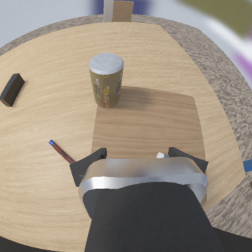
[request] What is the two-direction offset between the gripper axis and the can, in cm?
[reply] Left: 5.0cm, up: 9.1cm
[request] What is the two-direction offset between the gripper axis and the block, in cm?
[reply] Left: 39.2cm, up: 11.2cm
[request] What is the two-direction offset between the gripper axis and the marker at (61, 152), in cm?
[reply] Left: 15.8cm, down: 5.1cm
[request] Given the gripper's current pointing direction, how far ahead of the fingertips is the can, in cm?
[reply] 8.7cm
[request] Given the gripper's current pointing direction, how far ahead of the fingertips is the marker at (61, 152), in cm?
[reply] 7.8cm
